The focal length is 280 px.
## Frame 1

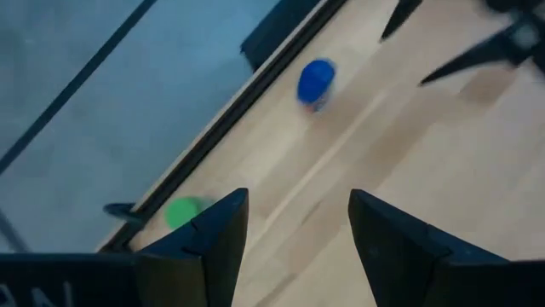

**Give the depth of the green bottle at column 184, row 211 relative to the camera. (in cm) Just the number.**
36

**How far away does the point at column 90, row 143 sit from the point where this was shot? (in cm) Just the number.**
140

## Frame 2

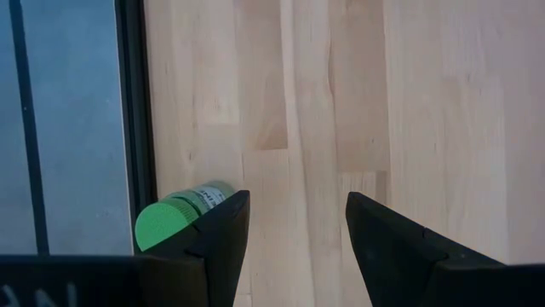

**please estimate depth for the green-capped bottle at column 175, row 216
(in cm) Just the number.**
20

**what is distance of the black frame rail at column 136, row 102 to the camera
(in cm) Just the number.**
30

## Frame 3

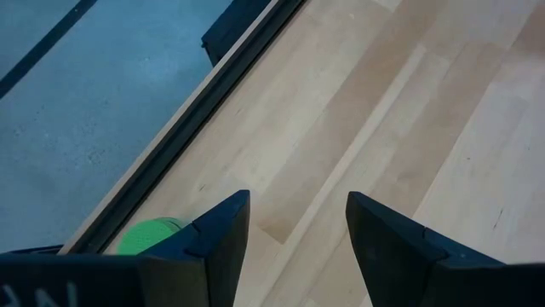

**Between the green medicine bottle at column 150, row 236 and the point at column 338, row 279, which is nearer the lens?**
green medicine bottle at column 150, row 236

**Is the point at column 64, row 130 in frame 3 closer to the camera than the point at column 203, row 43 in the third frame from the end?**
yes

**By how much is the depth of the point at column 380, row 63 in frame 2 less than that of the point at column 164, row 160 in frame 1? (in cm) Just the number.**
107

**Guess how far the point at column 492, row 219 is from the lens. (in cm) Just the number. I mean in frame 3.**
28

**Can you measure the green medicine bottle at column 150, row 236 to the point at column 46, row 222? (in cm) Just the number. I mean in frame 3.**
114

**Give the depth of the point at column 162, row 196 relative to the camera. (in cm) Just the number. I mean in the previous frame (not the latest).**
31

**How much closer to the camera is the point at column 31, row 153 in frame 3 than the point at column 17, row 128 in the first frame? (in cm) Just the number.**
39

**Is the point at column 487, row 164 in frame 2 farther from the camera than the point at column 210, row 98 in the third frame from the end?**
no

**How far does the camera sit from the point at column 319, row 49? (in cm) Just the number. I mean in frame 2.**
26

